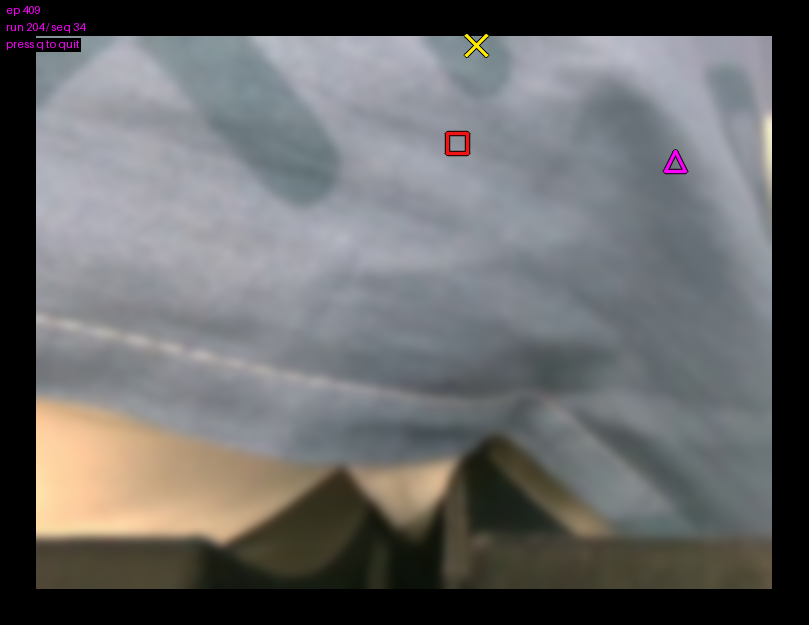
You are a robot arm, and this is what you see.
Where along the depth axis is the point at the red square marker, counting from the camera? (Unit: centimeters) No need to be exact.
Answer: About 8 centimetres.
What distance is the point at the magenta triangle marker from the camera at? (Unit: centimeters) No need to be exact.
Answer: About 9 centimetres.
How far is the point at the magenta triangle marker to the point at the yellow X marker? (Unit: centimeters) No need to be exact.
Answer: About 3 centimetres.
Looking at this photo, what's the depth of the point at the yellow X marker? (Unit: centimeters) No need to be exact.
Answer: About 8 centimetres.
